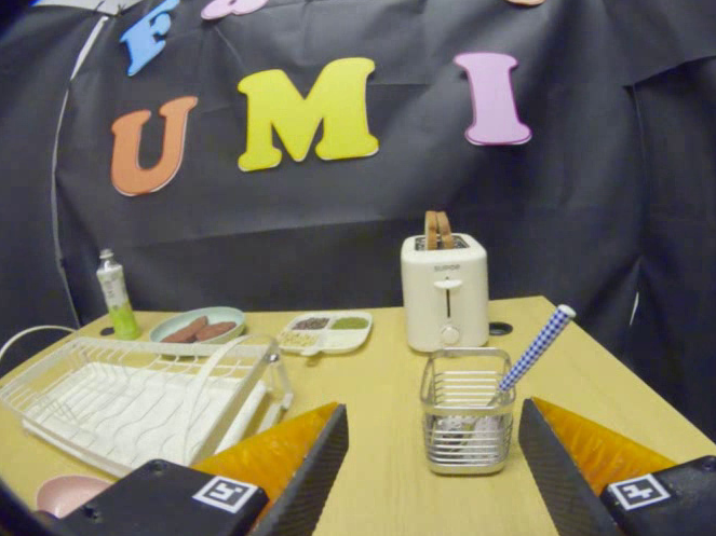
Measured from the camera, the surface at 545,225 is 75.5 cm away.
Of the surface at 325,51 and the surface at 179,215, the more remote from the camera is the surface at 179,215.
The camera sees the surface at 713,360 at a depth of 41.3 cm.
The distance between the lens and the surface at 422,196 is 79.5 cm.
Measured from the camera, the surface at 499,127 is 72.6 cm away.
